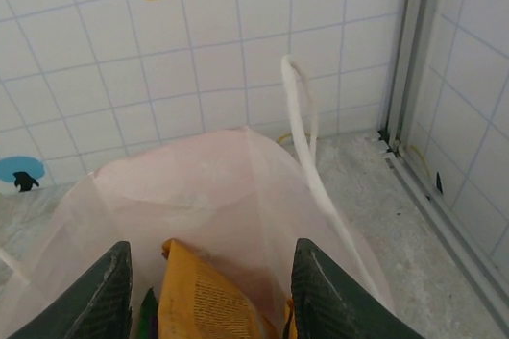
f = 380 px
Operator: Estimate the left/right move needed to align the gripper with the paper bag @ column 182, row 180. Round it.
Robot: left: 2 cm
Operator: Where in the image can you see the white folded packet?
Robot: This image doesn't seem to have a white folded packet in it.
